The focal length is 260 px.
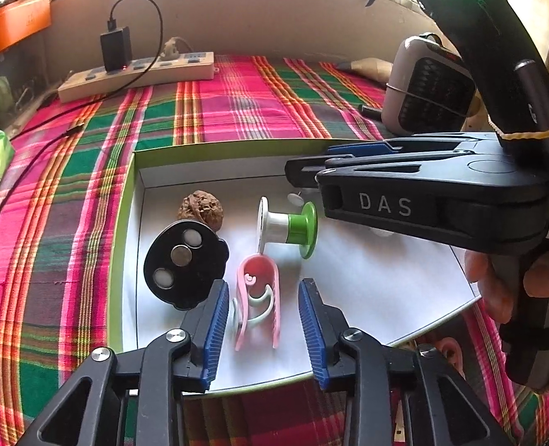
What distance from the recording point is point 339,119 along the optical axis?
27.9cm

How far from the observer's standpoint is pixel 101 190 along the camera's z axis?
16.6 centimetres

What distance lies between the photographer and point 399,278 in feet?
0.51

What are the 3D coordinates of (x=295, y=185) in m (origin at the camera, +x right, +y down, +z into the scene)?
(0.013, -0.023, 0.157)

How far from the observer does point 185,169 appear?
0.17m

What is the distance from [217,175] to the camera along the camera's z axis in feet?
0.59

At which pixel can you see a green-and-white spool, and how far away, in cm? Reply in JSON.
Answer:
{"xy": [287, 226], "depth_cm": 13.8}

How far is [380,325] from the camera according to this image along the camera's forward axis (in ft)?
0.44

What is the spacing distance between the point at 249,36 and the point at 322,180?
1.546 feet

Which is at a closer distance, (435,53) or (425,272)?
(425,272)

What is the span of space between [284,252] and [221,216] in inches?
1.74

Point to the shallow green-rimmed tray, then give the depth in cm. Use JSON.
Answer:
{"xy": [125, 255], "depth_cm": 11.5}

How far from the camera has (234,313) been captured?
0.12 meters

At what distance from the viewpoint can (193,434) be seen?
86mm

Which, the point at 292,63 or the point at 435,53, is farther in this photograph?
the point at 292,63

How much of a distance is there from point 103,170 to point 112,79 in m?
0.20

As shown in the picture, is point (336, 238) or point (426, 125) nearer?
point (336, 238)

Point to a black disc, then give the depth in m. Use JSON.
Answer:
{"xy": [184, 262], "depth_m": 0.115}

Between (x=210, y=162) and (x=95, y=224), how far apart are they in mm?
94

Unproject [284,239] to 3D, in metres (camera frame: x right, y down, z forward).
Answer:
(0.006, 0.009, 0.140)
